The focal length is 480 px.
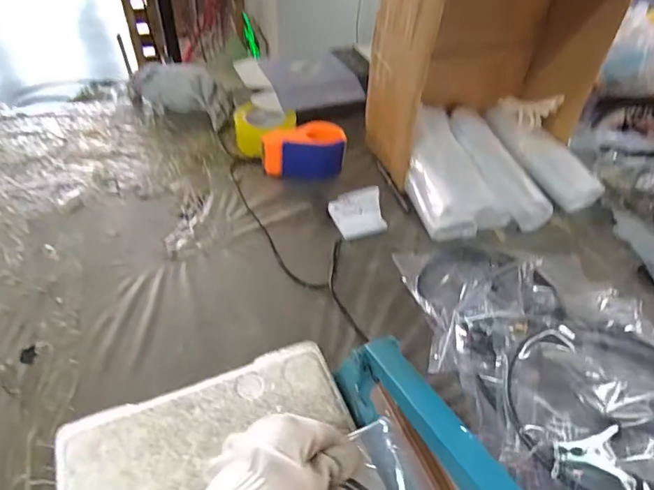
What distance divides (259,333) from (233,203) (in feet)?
0.89

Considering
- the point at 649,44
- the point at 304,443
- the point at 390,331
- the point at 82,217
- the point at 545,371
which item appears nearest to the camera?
the point at 304,443

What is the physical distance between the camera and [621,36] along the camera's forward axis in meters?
1.06

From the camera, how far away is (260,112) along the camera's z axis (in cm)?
93.8

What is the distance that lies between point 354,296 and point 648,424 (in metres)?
0.38

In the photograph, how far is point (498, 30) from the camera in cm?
90.8

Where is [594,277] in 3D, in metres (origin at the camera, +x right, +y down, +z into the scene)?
(0.413, 0.050, 0.734)

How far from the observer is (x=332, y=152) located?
86.5 cm

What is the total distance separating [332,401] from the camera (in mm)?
513

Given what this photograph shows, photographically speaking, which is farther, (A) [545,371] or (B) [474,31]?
(B) [474,31]

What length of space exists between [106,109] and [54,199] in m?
0.28

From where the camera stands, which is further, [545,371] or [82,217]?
[82,217]

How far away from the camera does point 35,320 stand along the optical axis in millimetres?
646

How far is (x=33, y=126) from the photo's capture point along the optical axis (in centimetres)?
95.3

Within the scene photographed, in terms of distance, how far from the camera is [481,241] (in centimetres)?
79.2

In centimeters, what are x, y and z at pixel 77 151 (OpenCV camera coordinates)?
(-48.2, -18.1, 91.8)

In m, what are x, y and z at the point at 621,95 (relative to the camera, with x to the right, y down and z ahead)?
(0.663, -0.336, 1.071)

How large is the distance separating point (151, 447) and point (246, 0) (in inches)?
76.02

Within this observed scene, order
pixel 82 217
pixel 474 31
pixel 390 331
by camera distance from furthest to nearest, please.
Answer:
pixel 474 31, pixel 82 217, pixel 390 331

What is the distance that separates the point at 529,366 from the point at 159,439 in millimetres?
422

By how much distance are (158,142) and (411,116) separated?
1.660 feet

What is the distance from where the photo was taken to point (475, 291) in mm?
656

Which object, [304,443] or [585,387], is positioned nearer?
[304,443]
